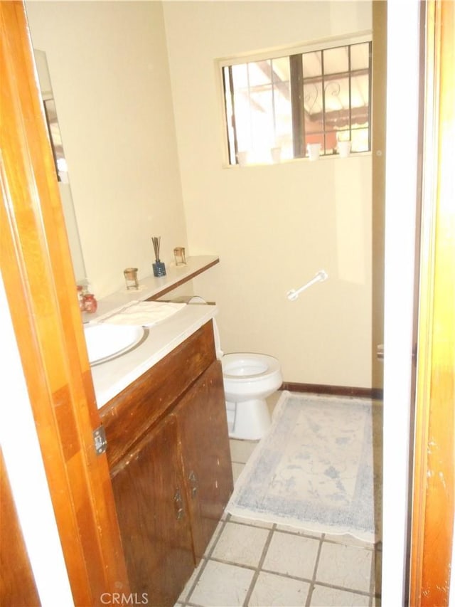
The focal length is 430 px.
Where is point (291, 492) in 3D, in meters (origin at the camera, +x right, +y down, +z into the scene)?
(0.30, 0.87, 2.00)

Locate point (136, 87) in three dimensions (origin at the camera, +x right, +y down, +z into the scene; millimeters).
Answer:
(-483, -1140, 2281)

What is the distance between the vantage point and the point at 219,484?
1776mm

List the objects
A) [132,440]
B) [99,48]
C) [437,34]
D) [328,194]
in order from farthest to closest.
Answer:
[328,194] → [99,48] → [132,440] → [437,34]

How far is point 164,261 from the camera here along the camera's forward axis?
2.56 meters

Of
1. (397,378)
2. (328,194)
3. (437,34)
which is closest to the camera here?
(437,34)

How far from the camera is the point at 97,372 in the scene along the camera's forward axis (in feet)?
3.92

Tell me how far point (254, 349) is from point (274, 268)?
58 cm

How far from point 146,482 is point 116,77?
6.16 feet

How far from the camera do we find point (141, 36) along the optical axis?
2.31 meters

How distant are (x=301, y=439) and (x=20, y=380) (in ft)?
6.23

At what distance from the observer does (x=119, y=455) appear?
3.79 ft

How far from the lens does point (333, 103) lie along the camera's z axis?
247cm

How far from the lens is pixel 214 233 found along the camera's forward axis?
2775 mm

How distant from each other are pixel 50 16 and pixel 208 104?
104 centimetres

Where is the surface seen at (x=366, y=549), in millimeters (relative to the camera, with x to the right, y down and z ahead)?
(542, 957, 1683)

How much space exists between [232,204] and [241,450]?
1457mm

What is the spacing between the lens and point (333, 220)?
2.51m

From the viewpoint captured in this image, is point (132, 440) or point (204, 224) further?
point (204, 224)

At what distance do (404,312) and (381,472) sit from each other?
163 cm

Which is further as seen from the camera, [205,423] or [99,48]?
[99,48]

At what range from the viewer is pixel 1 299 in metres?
0.74

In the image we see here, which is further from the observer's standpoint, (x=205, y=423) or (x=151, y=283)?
(x=151, y=283)
